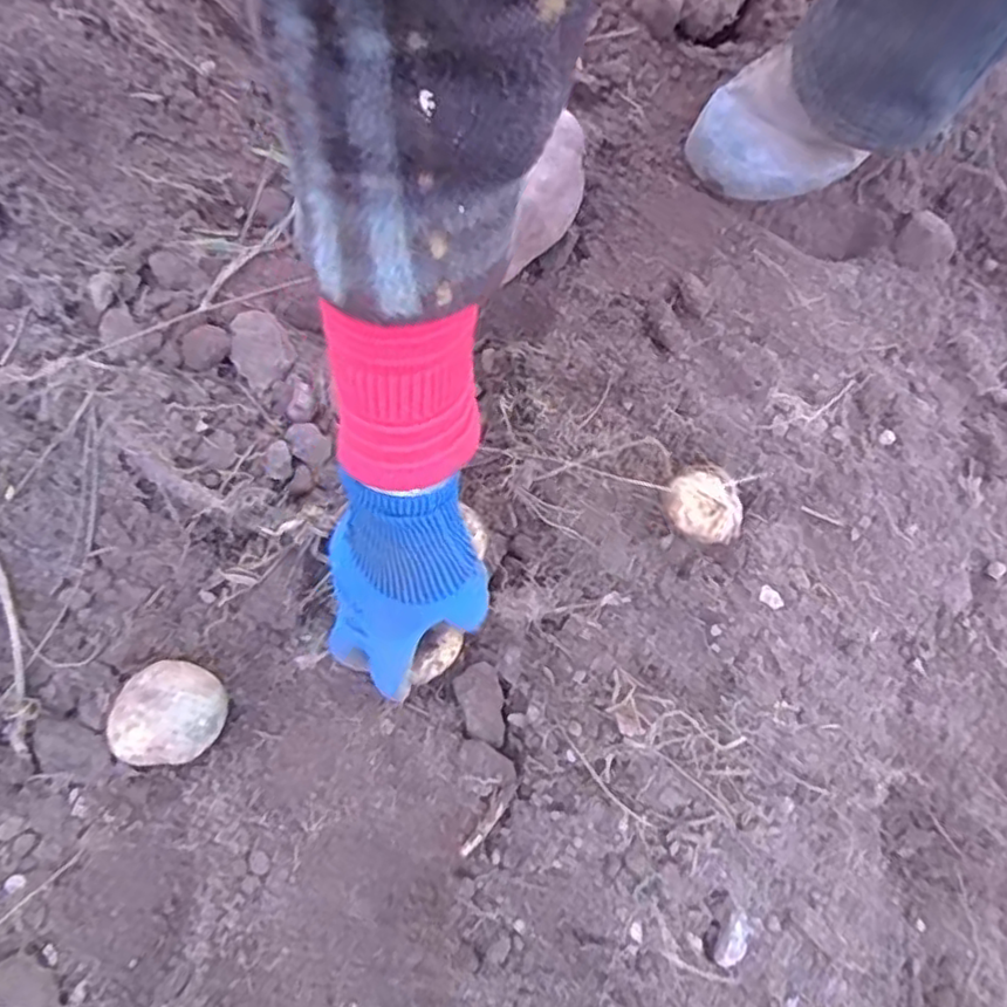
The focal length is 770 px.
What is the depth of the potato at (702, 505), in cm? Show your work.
Endpoints: (662, 505), (742, 505)
Actual size ≈ 5.2 cm
Size in pixels = 742 - 662 = 80 px
Depth = focal length × actual size / size in pixels = 770 × 5.2 / 80 = 50.0 cm
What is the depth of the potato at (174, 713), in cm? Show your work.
Endpoints: (107, 715), (227, 715)
Actual size ≈ 7.2 cm
Size in pixels = 227 - 107 = 120 px
Depth = focal length × actual size / size in pixels = 770 × 7.2 / 120 = 46.2 cm
